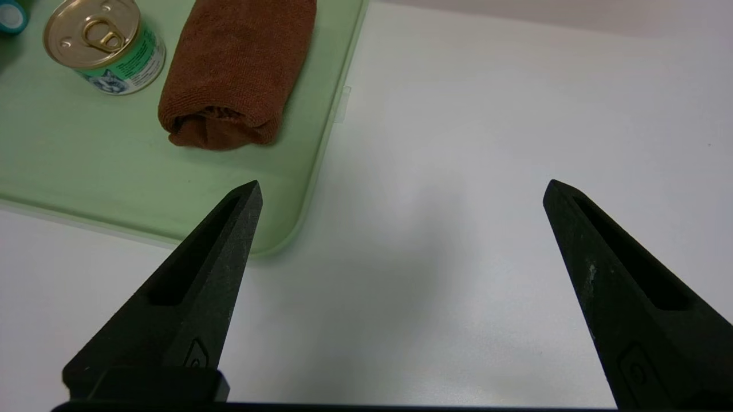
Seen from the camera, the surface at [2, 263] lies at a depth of 24.1 cm.
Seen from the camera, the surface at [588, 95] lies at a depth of 26.2 cm.
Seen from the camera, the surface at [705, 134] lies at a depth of 25.0 cm.
